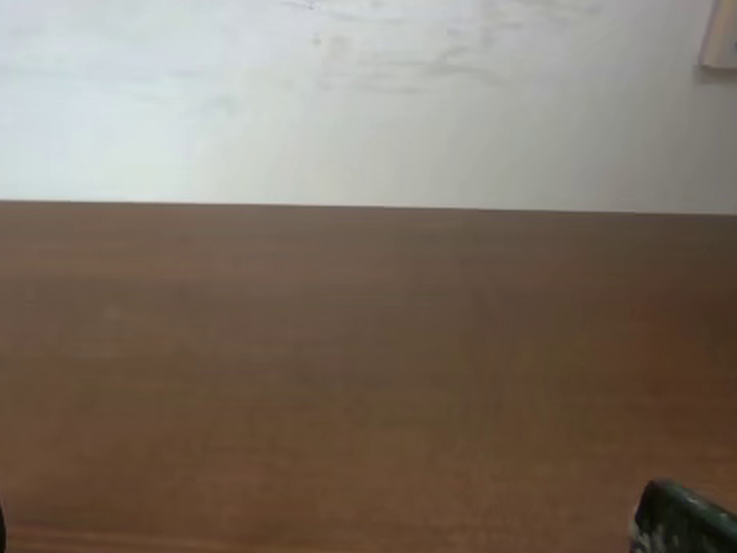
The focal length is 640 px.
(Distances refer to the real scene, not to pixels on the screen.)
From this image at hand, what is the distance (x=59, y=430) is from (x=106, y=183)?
327 millimetres

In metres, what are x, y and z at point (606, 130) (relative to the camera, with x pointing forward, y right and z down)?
(0.605, 0.217, -0.134)

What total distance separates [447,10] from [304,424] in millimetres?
377

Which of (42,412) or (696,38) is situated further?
(696,38)

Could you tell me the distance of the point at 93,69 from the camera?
548mm

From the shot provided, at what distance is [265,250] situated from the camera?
0.538 meters

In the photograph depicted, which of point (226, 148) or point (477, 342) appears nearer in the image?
point (477, 342)

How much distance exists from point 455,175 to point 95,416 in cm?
40.1

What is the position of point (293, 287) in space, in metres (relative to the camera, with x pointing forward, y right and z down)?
(0.484, -0.058, 0.008)

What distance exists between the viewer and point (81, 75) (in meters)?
0.549

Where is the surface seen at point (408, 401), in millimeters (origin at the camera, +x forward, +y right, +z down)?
(376, 23, 73)

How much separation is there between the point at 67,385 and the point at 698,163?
58.0 cm

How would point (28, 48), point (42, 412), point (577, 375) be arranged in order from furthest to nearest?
point (28, 48) > point (577, 375) > point (42, 412)

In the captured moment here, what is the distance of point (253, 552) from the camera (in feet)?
0.914

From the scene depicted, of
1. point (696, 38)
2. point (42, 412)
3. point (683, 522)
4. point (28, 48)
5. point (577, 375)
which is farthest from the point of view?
point (696, 38)

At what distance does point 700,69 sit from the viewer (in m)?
0.583

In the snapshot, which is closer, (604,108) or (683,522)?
(683,522)

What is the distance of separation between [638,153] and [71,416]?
0.536 metres

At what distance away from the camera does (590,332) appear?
45.5 cm

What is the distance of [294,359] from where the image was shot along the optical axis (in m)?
0.406

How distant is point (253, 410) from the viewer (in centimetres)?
36.0

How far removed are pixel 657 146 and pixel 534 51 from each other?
0.152 meters

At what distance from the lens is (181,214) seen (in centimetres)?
59.1
